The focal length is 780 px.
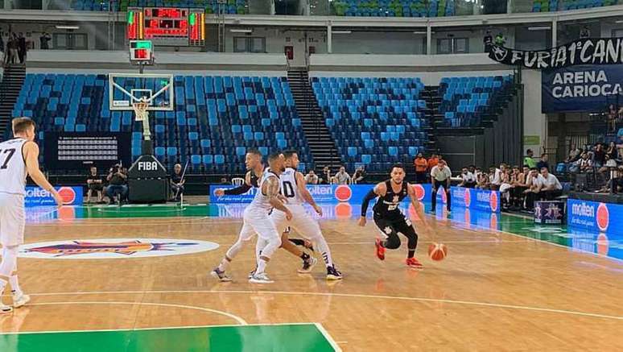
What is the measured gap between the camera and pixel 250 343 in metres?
6.74

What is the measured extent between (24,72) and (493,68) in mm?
22576

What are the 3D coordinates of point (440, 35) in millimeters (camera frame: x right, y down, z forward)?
(6740, -7307, 40719)

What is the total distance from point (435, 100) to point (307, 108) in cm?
623

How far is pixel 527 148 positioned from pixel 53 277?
28.9 meters

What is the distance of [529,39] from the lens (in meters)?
39.4

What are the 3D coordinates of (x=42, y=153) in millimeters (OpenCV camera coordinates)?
(-10624, -889, 30797)

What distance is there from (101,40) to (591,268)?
32.7m

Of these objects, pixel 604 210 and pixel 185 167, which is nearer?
pixel 604 210

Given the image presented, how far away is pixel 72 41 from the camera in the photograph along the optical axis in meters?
39.7

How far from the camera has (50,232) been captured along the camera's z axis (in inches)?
674

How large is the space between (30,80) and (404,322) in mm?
32263

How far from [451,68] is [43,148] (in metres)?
19.5

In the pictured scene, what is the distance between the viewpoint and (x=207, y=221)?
2033 centimetres

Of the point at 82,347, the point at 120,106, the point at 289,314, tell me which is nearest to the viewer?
the point at 82,347

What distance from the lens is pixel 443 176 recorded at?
75.0 feet

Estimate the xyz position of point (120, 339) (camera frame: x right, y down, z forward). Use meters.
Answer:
(-1.68, 1.44, 6.86)

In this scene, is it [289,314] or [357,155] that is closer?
[289,314]

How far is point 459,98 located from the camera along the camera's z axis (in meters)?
36.6

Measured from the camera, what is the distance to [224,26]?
1518 inches

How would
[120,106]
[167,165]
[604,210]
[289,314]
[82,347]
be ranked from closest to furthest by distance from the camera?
[82,347] < [289,314] < [604,210] < [120,106] < [167,165]

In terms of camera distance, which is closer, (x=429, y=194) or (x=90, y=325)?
(x=90, y=325)

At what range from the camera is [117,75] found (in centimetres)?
2644
